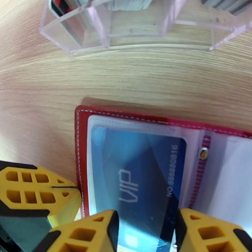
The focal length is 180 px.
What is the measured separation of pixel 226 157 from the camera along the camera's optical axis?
0.077 meters

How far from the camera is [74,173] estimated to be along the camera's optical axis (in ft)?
0.408

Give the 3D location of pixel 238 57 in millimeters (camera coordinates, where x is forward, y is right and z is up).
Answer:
(73, 59, 38)

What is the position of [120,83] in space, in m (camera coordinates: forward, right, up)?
(0.101, -0.004, 0.025)

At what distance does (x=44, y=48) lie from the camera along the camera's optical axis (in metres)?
0.120

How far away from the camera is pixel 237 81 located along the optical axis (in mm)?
76

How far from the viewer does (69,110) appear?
117 millimetres

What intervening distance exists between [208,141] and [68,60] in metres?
0.104

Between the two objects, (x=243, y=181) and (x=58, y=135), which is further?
(x=58, y=135)

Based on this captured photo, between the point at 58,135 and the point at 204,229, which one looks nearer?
the point at 204,229

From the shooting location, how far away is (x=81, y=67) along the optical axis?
0.109 meters

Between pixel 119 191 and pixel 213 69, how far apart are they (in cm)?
8.4

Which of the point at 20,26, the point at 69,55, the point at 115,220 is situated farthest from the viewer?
the point at 20,26

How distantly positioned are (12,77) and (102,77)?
0.112 metres

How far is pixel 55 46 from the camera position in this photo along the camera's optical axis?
0.116 m

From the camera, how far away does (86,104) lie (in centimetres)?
11.1
